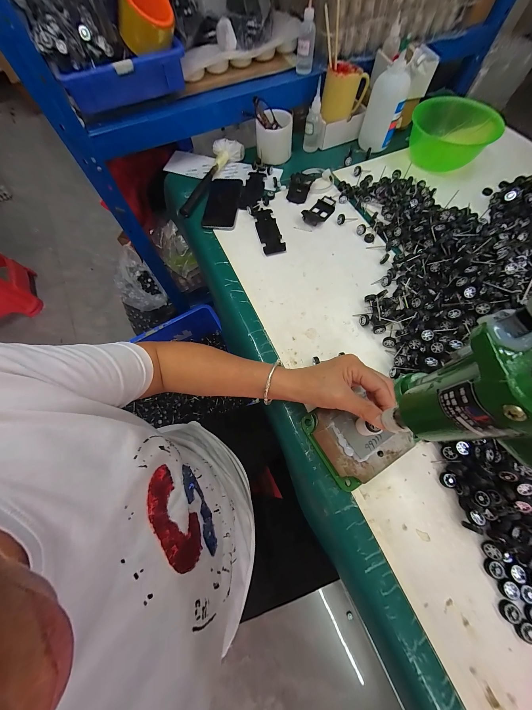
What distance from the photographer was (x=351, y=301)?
1.472 ft

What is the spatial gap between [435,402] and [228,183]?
0.660m

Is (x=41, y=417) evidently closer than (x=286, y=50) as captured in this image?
Yes

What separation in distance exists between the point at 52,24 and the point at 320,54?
57.8 centimetres

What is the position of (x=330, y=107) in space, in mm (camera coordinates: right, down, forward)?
(155, -596, 560)

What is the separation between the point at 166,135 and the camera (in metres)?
0.548

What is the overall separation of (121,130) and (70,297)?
4.348 feet

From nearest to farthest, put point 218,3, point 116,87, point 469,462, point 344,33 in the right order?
point 469,462
point 116,87
point 344,33
point 218,3

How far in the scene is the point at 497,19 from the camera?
0.643 meters

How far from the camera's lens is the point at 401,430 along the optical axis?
22.8 centimetres

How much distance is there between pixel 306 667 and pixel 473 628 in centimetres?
90.7

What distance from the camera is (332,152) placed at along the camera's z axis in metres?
0.618

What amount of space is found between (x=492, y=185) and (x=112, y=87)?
33.83 inches

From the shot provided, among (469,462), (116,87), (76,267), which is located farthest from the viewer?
(76,267)

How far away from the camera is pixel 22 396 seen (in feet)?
0.586

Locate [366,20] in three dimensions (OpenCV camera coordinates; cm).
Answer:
(23.6, -78.1, 54.2)

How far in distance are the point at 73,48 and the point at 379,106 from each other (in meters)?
0.642

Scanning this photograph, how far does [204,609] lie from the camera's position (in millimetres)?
200

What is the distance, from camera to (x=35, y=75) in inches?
16.09

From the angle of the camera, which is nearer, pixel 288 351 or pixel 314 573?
pixel 288 351

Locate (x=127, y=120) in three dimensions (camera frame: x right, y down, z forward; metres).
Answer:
(-0.299, -0.506, 0.502)

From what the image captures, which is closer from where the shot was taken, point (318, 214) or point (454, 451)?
point (454, 451)

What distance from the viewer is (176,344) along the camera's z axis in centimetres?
34.8
